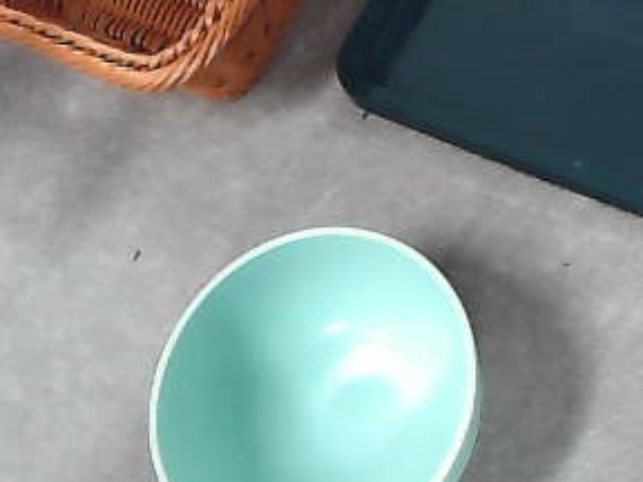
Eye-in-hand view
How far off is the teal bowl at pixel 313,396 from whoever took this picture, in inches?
Approximately 15.4 inches
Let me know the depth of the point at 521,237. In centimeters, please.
Approximately 38.8 centimeters
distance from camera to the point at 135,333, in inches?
Approximately 17.5 inches
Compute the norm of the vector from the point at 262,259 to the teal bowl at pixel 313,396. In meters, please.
Approximately 0.060 meters
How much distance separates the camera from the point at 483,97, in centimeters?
Approximately 41.8 centimeters
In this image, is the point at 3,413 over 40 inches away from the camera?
No
